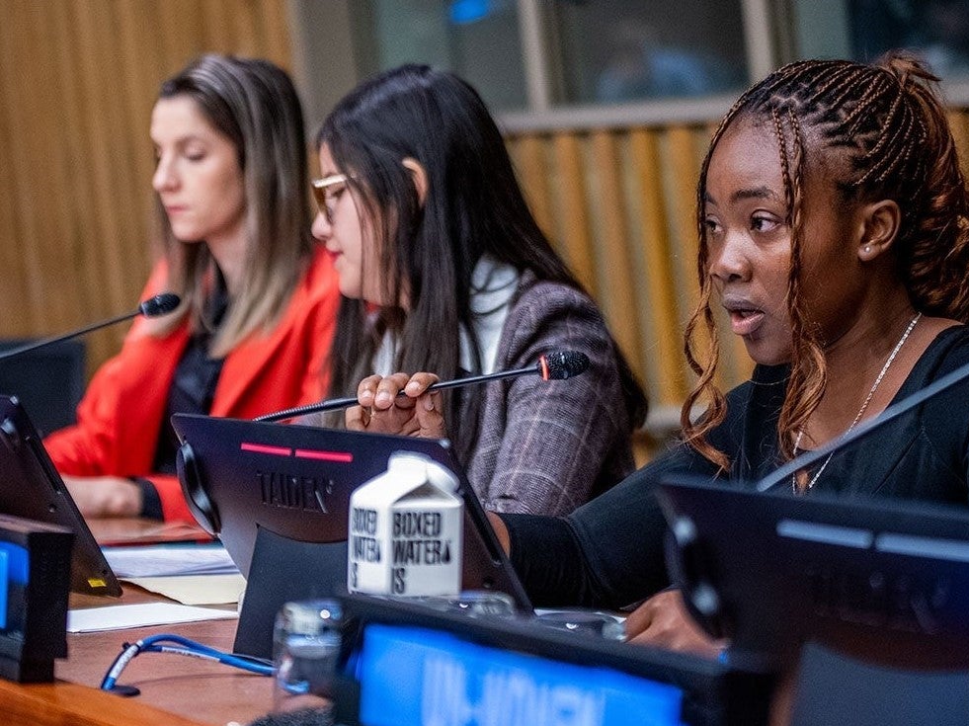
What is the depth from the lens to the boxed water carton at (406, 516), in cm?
382.1
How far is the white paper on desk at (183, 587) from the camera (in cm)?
435.1
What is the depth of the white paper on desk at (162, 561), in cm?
449.3
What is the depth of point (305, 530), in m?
4.025
